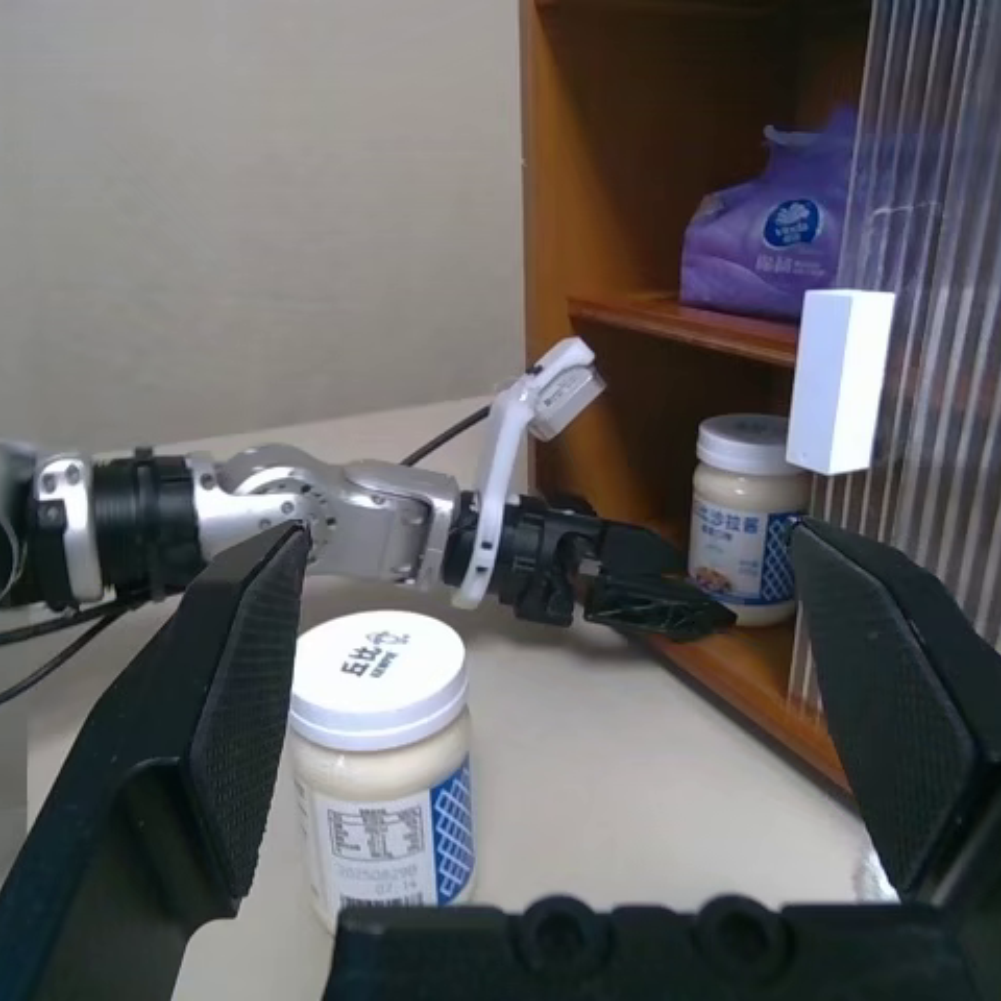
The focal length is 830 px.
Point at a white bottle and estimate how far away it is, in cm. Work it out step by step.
Position in the image: (380, 720)
Opposite edges: (297, 774), (467, 761)
Span in the image = sqrt((467 - 297)^2 + (774 - 761)^2) = 170 px
Real span: about 5.1 cm
Distance from the camera = focal length * real span / span in the image = 830 * 5.1 / 170 = 24.9 cm
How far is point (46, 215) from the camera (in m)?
0.866
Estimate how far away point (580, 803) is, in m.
0.319
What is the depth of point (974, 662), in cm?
7.5
